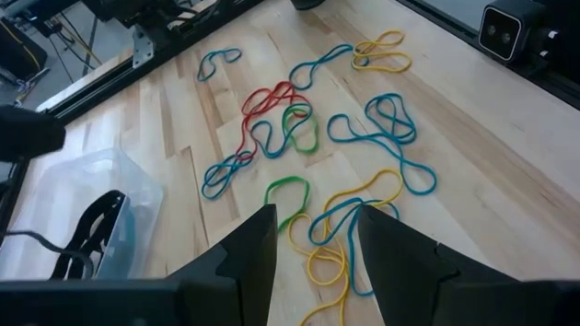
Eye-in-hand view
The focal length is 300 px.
Q: What depth would a depth sensor at the camera report for point (x=331, y=197) (cm)?
A: 29.6 cm
Q: What depth would a depth sensor at the camera report for point (x=45, y=70) (cm)?
A: 353.7 cm
Q: What depth would a depth sensor at the camera report for point (x=21, y=168) (cm)?
A: 58.2 cm
Q: What depth would a depth sensor at the camera report for point (x=397, y=293) (cm)?
A: 7.5 cm
Q: What depth would a depth sensor at the camera report for point (x=314, y=149) (cm)?
A: 33.8 cm
Q: What depth would a depth sensor at the camera report for point (x=400, y=293) (cm)?
A: 7.3 cm
